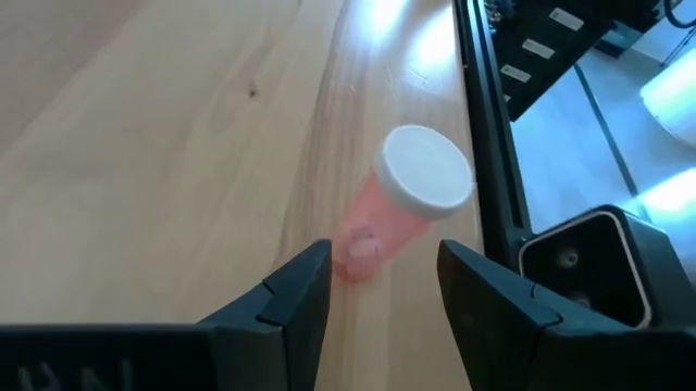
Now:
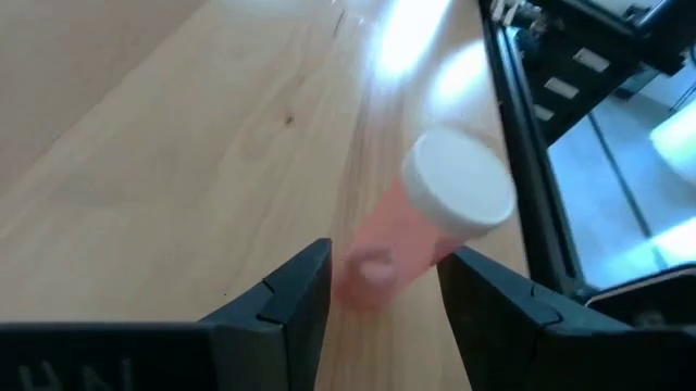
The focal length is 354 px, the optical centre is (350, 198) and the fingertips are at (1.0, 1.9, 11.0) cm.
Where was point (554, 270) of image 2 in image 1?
[502, 224]
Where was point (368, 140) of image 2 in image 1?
[330, 107]
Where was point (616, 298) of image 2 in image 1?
[546, 240]
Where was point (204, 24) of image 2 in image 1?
out of view
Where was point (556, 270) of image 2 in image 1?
[504, 224]
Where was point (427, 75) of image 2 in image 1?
[393, 40]
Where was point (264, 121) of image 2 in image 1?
[229, 95]
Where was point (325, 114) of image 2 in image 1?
[289, 85]
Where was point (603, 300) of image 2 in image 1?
[536, 243]
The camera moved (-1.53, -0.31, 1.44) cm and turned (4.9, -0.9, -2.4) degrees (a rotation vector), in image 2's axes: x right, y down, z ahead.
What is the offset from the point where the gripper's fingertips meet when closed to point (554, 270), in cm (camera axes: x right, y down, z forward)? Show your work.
In image 1: (502, 224)
Lens distortion: small
Corrected for the turn = (502, 224) rotated by (-4.9, 0.9, 2.4) degrees = (508, 262)
Parallax in x = 508 − 554 = -46 px
Pixels from centre = 508 − 350 = 158 px
Depth = (focal length × move right − pixels from centre × move ahead) ÷ parallax = (354 × (-1.53) − 158 × 1.44) ÷ (-46) = (-541.62 − 227.52) ÷ (-46) = -769.14 ÷ (-46) = 16.7 cm
Right of the camera = (x − centre x) × depth ÷ focal length = (554 − 350) × 16.7 ÷ 354 = 9.6 cm
Down from the camera = (y − centre y) × depth ÷ focal length = (270 − 198) × 16.7 ÷ 354 = 3.4 cm
Offset = (right, down, depth) − fingertips = (9.6, 3.4, 16.7) − (1.0, 1.9, 11.0) = (8.6, 1.5, 5.7) cm
Between the fingers? no
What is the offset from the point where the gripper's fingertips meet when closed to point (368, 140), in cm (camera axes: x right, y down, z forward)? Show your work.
In image 1: (330, 107)
Lens distortion: small
Corrected for the turn = (330, 107) rotated by (-4.9, 0.9, 2.4) degrees = (339, 138)
Parallax in x = 339 − 368 = -29 px
Pixels from centre = 339 − 350 = -11 px
Depth = (focal length × move right − pixels from centre × move ahead) ÷ parallax = (354 × (-1.53) − (-11) × 1.44) ÷ (-29) = (-541.62 − (-15.84)) ÷ (-29) = -525.78 ÷ (-29) = 18.1 cm
Right of the camera = (x − centre x) × depth ÷ focal length = (368 − 350) × 18.1 ÷ 354 = 0.9 cm
Down from the camera = (y − centre y) × depth ÷ focal length = (140 − 198) × 18.1 ÷ 354 = -3.0 cm
Offset = (right, down, depth) − fingertips = (0.9, -3.0, 18.1) − (1.0, 1.9, 11.0) = (-0.1, -4.9, 7.1) cm
Between the fingers? no
